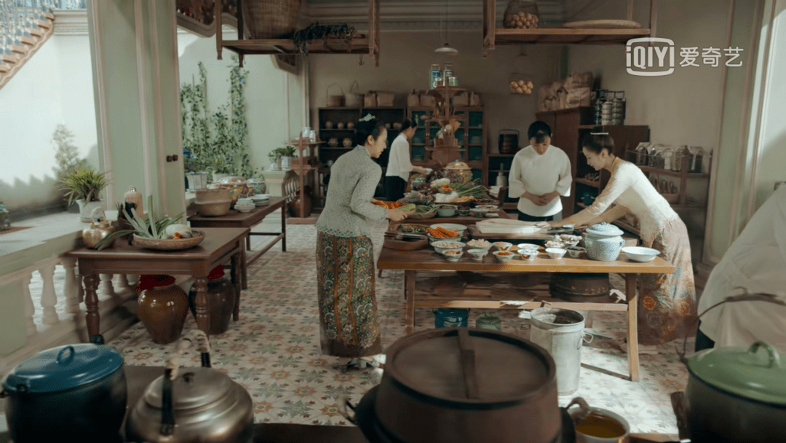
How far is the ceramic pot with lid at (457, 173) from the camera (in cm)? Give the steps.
Edge pixels: (444, 171), (471, 171)
True size ≈ 33.4 cm
Size in the image = 471 - 444 = 27 px
Focal length ≈ 540 px
Distance from the camera = focal length · true size / size in the image = 540 · 33.4 / 27 = 668.0 cm
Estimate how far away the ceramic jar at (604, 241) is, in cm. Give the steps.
Edge pixels: (584, 241), (624, 241)
True size ≈ 27.2 cm
Size in the image = 624 - 584 = 40 px
Distance from the camera = focal length · true size / size in the image = 540 · 27.2 / 40 = 367.2 cm
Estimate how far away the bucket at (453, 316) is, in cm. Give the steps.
Edge pixels: (434, 318), (468, 317)
True size ≈ 26.3 cm
Size in the image = √((468 - 434)² + (318 - 317)²) = 34 px
Distance from the camera = focal length · true size / size in the image = 540 · 26.3 / 34 = 417.7 cm
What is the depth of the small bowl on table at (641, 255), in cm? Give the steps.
Edge pixels: (622, 251), (660, 251)
True size ≈ 25.8 cm
Size in the image = 660 - 622 = 38 px
Distance from the camera = focal length · true size / size in the image = 540 · 25.8 / 38 = 366.6 cm
